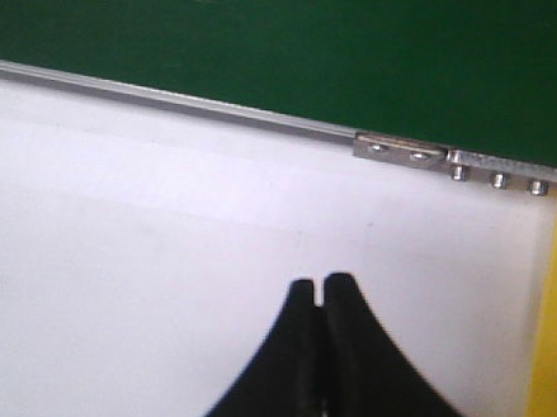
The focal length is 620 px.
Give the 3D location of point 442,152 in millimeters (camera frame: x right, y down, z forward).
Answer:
(58, -20, 217)

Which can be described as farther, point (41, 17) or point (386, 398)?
point (41, 17)

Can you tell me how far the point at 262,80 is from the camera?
0.725 ft

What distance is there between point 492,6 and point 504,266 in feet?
0.401

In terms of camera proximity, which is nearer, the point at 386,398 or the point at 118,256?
the point at 386,398

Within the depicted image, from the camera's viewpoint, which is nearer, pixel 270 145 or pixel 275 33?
pixel 275 33

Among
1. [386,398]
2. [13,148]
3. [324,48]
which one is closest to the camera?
[386,398]

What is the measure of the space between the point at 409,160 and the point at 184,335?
0.132m

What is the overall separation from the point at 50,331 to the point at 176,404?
6.7cm

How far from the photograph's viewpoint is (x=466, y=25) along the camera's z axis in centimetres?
21.4

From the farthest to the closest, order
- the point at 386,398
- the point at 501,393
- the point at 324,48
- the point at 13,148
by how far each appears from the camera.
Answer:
1. the point at 13,148
2. the point at 501,393
3. the point at 324,48
4. the point at 386,398

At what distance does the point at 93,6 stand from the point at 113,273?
0.126 metres

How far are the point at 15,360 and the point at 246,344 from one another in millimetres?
106

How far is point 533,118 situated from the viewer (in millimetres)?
212

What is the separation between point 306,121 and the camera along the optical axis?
0.220m

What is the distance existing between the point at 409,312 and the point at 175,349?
108 mm

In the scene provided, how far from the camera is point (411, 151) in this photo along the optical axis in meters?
0.220

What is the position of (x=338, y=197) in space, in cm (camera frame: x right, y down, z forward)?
(2.8, -0.5, 28.9)

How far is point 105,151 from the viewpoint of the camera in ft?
0.979

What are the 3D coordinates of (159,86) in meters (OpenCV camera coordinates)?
(-0.043, -0.044, 0.224)

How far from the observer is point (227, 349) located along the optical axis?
294 mm

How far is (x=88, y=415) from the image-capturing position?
0.300 metres

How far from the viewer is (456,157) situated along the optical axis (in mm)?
216
